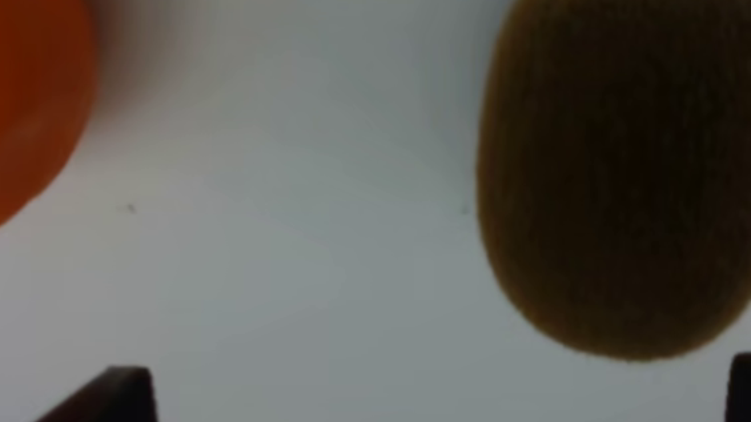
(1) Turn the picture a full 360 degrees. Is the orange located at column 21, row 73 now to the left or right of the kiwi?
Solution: Left
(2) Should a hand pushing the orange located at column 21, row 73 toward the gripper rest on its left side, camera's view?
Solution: Yes
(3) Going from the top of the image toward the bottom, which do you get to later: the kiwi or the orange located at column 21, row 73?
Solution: The kiwi
